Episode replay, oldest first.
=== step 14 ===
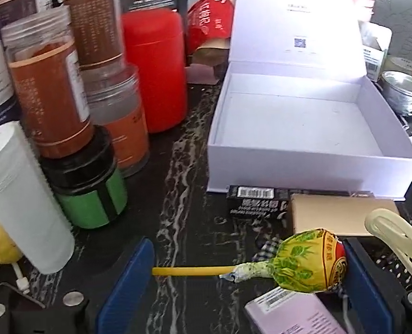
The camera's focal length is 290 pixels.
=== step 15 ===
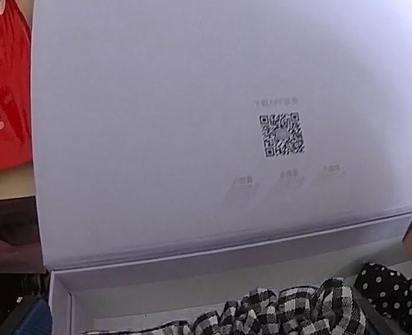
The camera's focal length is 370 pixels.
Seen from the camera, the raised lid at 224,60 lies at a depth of 6 in.
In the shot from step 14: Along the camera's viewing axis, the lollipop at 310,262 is 4 in out.
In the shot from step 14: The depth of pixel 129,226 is 11 in.
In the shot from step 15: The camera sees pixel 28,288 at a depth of 8 in.
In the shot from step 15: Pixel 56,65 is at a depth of 6 in.
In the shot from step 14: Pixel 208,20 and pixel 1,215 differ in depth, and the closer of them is pixel 1,215.
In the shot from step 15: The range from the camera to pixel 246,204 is 6 in.
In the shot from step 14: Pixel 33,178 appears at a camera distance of 8 in.
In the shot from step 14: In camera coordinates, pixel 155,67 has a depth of 13 in.
